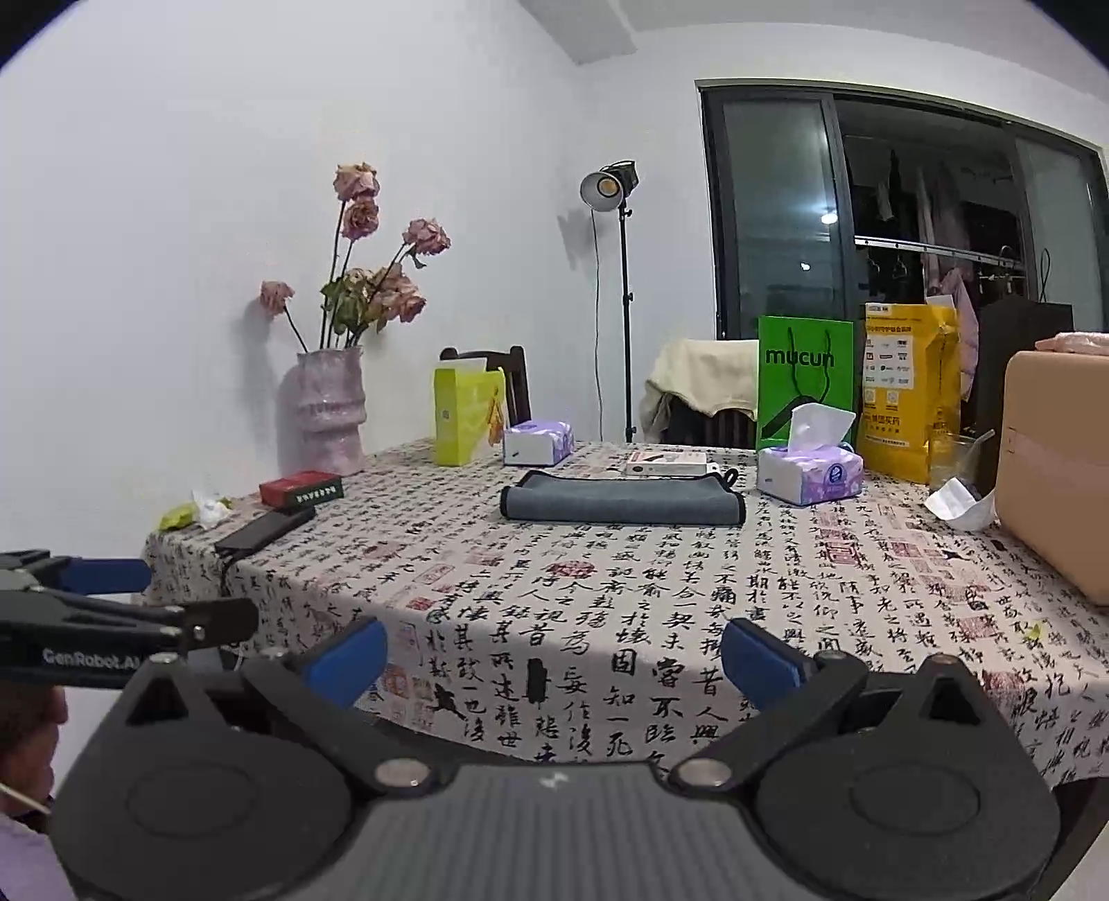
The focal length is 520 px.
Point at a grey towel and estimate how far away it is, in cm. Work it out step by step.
Position in the image: (548, 498)
Opposite edges: (501, 496), (742, 500)
Span in the image = √((742 − 501)² + (500 − 496)²) = 241 px
Physical span ≈ 29.0 cm
Distance from the camera = focal length × physical span ÷ span in the image = 520 × 29.0 ÷ 241 = 62.6 cm
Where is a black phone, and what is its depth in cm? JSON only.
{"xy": [275, 524], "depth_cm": 61.2}
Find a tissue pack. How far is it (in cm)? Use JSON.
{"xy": [825, 473], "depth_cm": 63.7}
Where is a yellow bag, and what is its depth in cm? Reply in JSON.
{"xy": [910, 361], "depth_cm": 70.4}
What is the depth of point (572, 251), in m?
2.085
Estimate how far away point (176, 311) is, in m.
0.633
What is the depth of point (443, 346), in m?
1.361
